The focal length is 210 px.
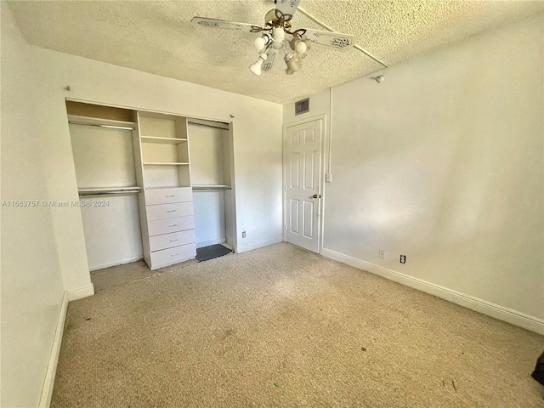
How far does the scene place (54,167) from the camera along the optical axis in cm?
204

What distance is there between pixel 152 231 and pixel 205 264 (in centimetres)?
82

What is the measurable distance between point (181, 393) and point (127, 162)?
2.78m

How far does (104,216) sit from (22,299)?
1995 millimetres

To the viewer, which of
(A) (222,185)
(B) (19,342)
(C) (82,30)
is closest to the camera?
(B) (19,342)

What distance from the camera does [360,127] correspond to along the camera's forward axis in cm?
266

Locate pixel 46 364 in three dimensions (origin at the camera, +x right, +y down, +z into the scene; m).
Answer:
(-1.38, 0.98, 1.31)

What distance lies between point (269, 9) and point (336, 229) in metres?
2.51

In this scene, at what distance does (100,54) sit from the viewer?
6.77 feet

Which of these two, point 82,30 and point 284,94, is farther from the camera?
point 284,94

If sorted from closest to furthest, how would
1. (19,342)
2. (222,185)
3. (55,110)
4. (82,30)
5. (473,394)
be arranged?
(19,342) → (473,394) → (82,30) → (55,110) → (222,185)

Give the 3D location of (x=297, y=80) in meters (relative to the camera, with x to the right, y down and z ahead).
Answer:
(0.31, -1.54, 2.66)

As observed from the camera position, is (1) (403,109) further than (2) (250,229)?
No

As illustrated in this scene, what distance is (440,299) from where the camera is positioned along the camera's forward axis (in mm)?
2143

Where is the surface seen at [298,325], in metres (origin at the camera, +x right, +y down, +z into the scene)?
(0.23, 1.03, 1.81)

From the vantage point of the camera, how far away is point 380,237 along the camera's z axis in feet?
8.52

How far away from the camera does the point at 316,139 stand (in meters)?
3.16

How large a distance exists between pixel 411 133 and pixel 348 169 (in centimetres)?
80

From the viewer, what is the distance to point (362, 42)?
189 cm

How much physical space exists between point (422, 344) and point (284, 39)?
235 centimetres

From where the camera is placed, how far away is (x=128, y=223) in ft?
9.93

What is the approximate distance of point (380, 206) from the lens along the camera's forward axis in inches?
101

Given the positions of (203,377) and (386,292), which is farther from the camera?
(386,292)
